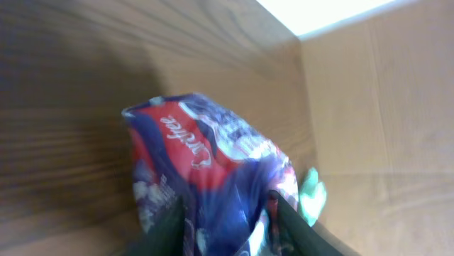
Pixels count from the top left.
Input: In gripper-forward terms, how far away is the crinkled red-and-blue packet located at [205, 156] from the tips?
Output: 1.2 centimetres
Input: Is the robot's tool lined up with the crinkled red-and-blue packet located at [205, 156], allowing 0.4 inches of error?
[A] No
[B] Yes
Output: [A]
